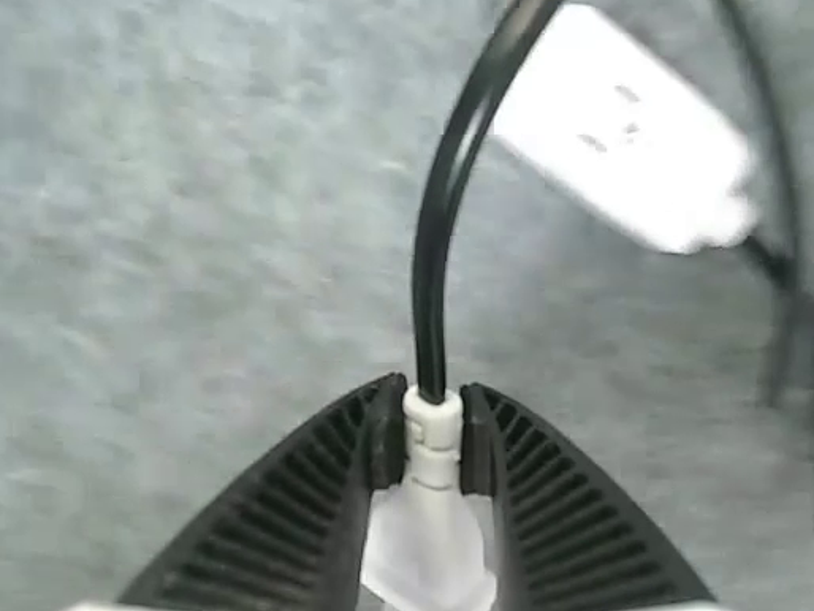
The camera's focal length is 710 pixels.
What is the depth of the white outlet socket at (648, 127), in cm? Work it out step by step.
True span ≈ 3.2 cm
Endpoints: (589, 209), (683, 81)
Span in the image = √((683 − 589)² + (209 − 81)²) = 159 px
Depth = focal length × true span / span in the image = 710 × 3.2 / 159 = 14.3 cm
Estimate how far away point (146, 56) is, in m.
0.15
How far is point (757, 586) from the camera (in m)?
0.19
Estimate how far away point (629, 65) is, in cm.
14.3
